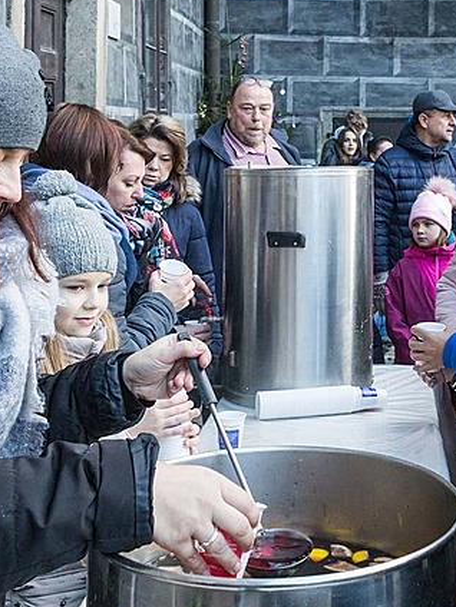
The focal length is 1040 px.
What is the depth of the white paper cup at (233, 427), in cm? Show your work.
Edges: (234, 410), (234, 448)
Real size: about 8.6 cm
Size in pixels = 448 - 410 = 38 px
Depth = focal length * real size / size in pixels = 1040 * 8.6 / 38 = 235.4 cm
